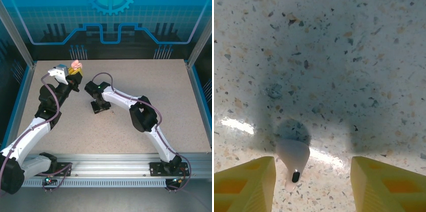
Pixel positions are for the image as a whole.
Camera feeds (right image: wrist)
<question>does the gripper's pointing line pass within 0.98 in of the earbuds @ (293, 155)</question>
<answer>yep</answer>
